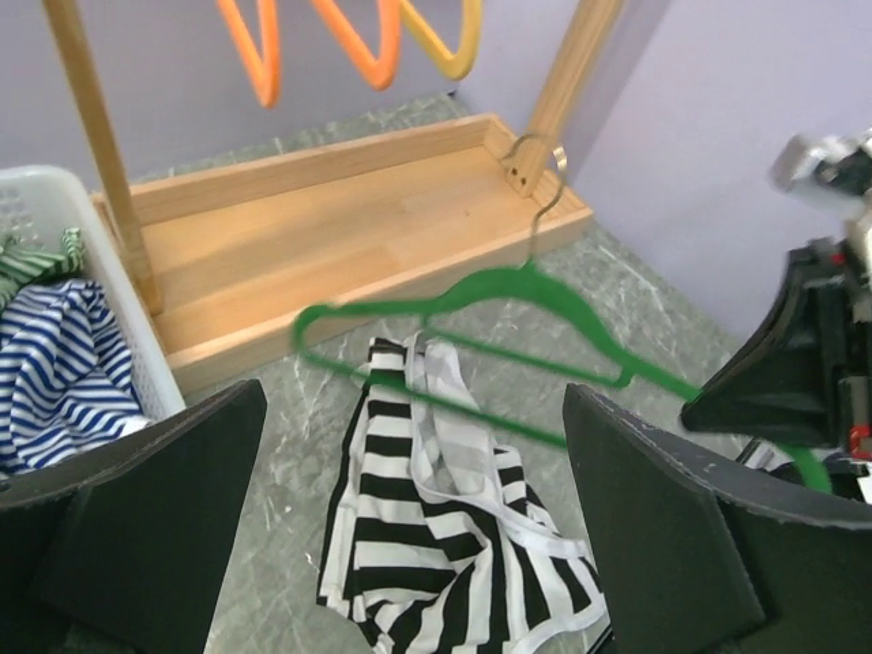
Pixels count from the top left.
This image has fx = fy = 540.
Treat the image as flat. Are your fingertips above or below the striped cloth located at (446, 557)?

above

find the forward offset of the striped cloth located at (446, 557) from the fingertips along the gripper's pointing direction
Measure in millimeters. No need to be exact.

57

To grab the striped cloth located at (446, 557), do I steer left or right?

right

